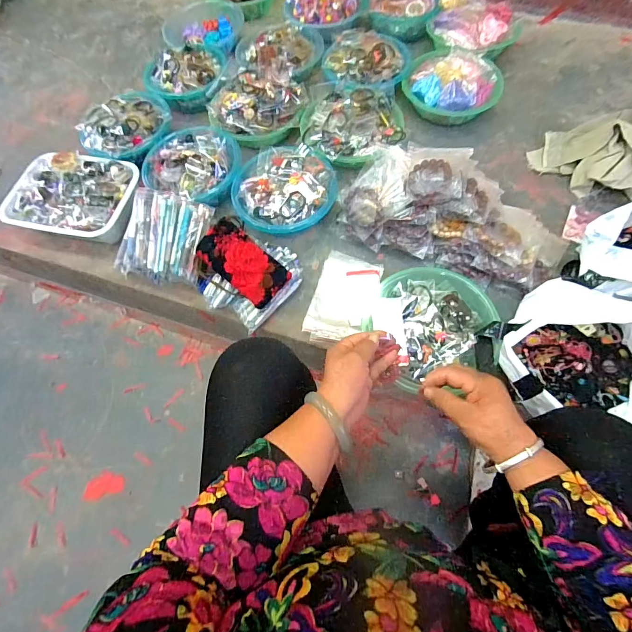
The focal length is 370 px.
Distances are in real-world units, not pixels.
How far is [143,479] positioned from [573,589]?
82.0 cm

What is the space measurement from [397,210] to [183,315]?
59.1cm

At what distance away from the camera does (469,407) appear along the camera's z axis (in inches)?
14.77

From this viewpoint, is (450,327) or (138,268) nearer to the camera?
(450,327)

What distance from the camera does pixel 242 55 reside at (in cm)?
98.7

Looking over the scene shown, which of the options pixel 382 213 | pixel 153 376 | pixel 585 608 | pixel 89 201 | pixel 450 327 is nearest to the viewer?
pixel 585 608

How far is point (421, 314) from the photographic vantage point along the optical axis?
2.190ft

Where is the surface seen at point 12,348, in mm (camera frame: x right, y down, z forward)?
(-800, 85, 989)

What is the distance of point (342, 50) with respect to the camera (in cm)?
94.0

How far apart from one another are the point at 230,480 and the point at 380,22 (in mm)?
1248

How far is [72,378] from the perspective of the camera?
954 millimetres

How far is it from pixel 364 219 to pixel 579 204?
487 millimetres

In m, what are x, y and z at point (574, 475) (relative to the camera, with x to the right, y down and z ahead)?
(0.235, 0.144, 0.333)

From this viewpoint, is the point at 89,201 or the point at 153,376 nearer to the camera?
the point at 89,201

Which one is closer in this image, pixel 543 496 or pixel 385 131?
pixel 543 496

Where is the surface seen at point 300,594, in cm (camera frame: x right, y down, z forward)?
(-1.0, 18.1, 24.6)

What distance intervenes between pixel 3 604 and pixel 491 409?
41.50 inches

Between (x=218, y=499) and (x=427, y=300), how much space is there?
0.498 m

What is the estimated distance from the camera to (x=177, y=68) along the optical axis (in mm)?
958

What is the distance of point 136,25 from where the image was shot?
3.921 feet

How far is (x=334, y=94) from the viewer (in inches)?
35.22

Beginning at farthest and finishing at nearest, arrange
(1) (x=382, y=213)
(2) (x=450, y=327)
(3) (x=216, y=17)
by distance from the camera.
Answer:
1. (3) (x=216, y=17)
2. (1) (x=382, y=213)
3. (2) (x=450, y=327)

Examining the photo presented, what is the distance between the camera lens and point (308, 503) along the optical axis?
1.197 feet
